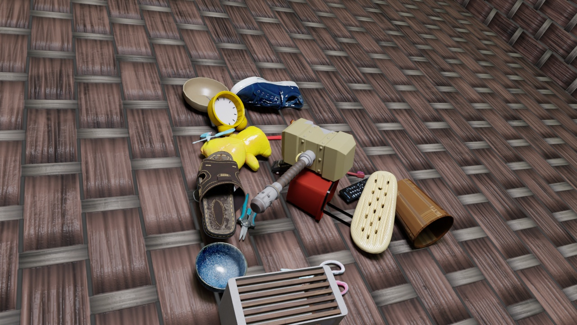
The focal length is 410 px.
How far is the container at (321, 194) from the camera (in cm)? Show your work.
Opposite edges: (286, 199), (349, 223)
Actual span ≈ 18.9 cm
Span in pixels = √((349 - 286)² + (223 - 199)²) = 67 px
Depth = focal length · actual span / span in pixels = 410 · 18.9 / 67 = 115.7 cm
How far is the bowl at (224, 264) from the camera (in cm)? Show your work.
Opposite edges: (195, 267), (247, 267)
Actual span ≈ 11.6 cm
Span in pixels = 247 - 195 = 52 px
Depth = focal length · actual span / span in pixels = 410 · 11.6 / 52 = 91.5 cm
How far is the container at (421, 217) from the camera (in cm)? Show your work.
Opposite edges: (397, 181), (450, 227)
Actual span ≈ 20.4 cm
Span in pixels = √((450 - 397)² + (227 - 181)²) = 70 px
Depth = focal length · actual span / span in pixels = 410 · 20.4 / 70 = 119.5 cm
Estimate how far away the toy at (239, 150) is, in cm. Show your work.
Opposite edges: (204, 156), (265, 135)
Actual span ≈ 18.5 cm
Span in pixels = √((265 - 204)² + (156 - 135)²) = 65 px
Depth = focal length · actual span / span in pixels = 410 · 18.5 / 65 = 116.7 cm
